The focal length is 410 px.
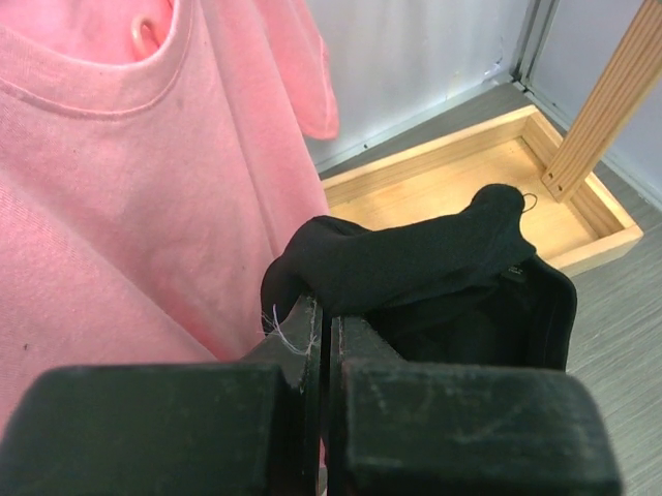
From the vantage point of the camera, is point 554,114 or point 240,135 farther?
point 554,114

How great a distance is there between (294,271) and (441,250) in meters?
0.046

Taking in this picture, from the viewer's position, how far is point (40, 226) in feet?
0.386

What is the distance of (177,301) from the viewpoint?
0.209 m

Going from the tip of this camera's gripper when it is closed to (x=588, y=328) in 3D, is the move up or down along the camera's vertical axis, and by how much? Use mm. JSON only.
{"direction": "down", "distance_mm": 76}

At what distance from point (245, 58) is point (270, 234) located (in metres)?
0.120

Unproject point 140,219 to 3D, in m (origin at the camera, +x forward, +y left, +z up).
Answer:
(0.172, 0.081, 0.013)

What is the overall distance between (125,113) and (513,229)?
0.491 feet

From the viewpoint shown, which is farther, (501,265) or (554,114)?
(554,114)

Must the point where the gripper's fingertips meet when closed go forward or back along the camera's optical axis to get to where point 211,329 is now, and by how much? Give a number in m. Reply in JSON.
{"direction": "forward", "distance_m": 0.090}

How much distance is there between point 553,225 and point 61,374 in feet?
1.963

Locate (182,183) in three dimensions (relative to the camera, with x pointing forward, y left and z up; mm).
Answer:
(197, 72, 32)

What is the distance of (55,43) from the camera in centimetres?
13.0

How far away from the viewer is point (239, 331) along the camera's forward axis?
10.61 inches

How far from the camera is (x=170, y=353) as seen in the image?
175 millimetres

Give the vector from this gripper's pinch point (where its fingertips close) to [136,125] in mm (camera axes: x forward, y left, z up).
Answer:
(14, 77, 67)

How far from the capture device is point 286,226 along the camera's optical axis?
347mm

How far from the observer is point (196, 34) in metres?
0.207

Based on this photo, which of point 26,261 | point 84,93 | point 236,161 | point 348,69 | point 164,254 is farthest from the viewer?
point 348,69

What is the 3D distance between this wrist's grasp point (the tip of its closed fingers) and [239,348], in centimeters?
14.2

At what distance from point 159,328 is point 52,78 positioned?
99 millimetres

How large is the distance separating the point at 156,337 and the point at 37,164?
0.079 meters

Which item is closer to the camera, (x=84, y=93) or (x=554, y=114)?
(x=84, y=93)

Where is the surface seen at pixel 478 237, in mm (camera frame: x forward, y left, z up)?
(124, -45, 4)

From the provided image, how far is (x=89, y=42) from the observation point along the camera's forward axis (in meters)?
0.146

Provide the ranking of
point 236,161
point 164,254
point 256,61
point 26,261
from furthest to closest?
point 256,61
point 236,161
point 164,254
point 26,261

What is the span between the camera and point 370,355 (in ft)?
0.276
